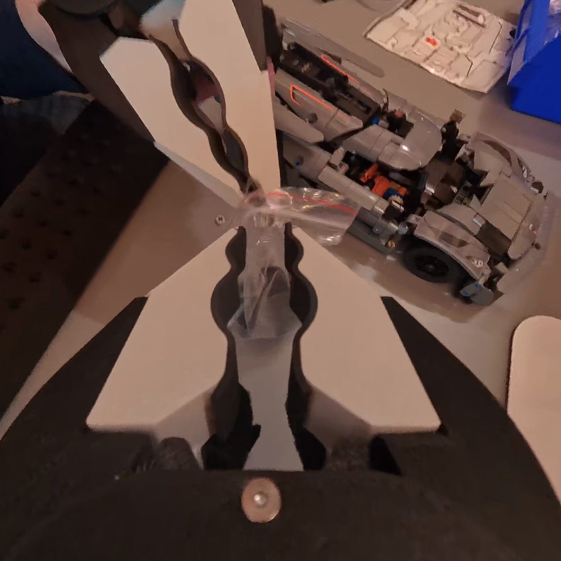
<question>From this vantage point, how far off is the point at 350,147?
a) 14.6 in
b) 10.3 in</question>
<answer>b</answer>
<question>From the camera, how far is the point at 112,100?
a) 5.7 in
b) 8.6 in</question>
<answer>a</answer>
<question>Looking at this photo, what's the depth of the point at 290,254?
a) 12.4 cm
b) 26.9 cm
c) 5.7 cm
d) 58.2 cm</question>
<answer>a</answer>
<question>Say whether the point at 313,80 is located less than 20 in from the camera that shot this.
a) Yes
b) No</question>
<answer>a</answer>
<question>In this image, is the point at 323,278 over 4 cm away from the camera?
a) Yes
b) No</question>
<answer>a</answer>
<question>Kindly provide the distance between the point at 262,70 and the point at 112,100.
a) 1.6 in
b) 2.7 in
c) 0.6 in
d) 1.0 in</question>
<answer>b</answer>
